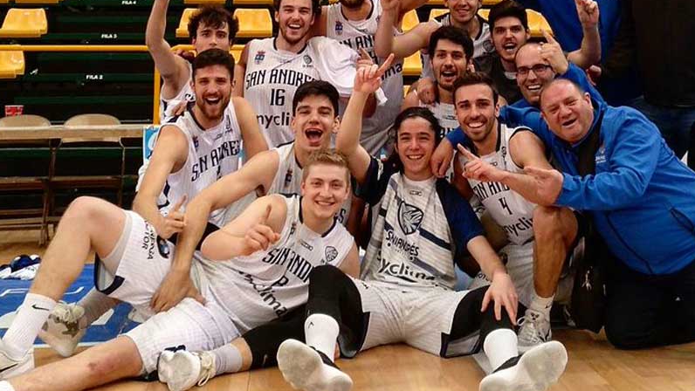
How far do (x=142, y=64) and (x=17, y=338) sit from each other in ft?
20.8

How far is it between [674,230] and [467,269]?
3.32 ft

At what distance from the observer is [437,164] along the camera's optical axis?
3.47 metres

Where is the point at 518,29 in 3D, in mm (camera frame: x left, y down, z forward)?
(-895, -872, 3897)

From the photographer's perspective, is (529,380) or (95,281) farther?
(95,281)

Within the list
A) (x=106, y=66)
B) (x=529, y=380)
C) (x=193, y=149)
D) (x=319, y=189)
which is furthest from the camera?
(x=106, y=66)

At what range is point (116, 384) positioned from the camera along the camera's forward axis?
2998 mm

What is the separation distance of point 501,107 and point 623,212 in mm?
937

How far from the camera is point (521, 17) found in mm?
3912

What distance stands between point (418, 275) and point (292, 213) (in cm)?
64

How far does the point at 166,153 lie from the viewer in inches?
138

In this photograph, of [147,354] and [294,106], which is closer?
[147,354]

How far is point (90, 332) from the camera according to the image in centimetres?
383

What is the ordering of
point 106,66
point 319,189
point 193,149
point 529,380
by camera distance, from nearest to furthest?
point 529,380
point 319,189
point 193,149
point 106,66

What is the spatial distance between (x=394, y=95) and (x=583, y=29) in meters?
1.13

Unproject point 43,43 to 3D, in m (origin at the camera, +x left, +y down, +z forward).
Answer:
(3.43, -1.73, 8.81)

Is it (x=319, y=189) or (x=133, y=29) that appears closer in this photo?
(x=319, y=189)

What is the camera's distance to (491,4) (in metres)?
8.74

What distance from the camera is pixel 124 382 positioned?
3019 millimetres

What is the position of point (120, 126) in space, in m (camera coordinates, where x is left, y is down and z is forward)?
(1.86, -0.57, 6.39)

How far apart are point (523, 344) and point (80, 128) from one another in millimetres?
4123

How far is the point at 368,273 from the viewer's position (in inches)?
140

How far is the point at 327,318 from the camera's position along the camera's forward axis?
9.49ft
